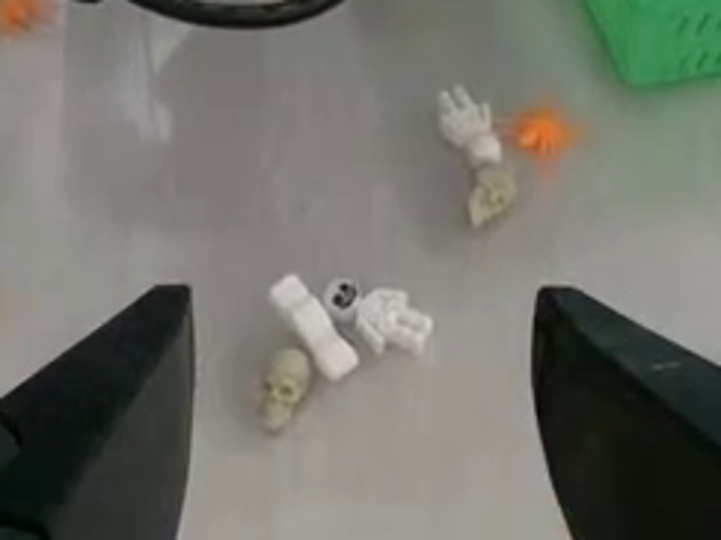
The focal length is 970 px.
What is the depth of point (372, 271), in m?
0.322
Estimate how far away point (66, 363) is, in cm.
8.4
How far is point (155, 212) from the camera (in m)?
0.347
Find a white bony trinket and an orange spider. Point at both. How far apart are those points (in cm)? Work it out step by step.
White bony trinket: at (336, 360), depth ≈ 29.4 cm
Orange spider: at (541, 129), depth ≈ 34.5 cm
Offset across the image ≈ 10.5 cm
Depth offset = 34.5 - 29.4 = 5.1 cm
Total distance = √(offset across the image² + depth offset²) = √(10.5² + 5.1²) = 11.7 cm
